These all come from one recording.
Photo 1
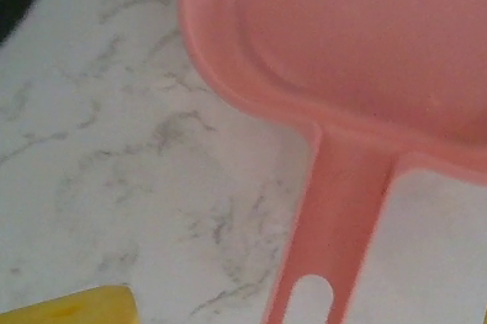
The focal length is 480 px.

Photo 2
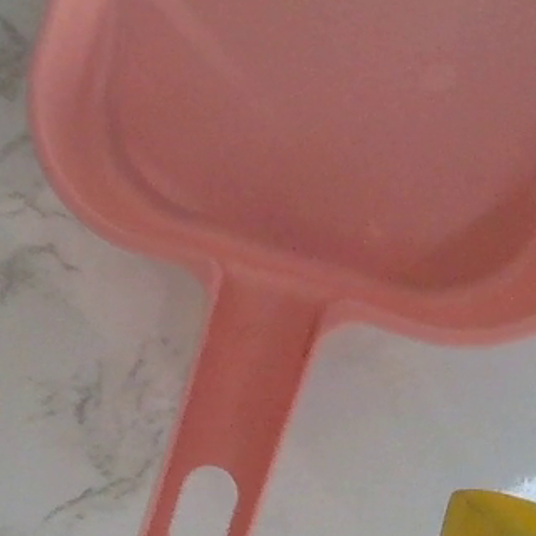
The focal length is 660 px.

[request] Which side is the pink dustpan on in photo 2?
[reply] Right
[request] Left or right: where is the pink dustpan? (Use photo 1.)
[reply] Right
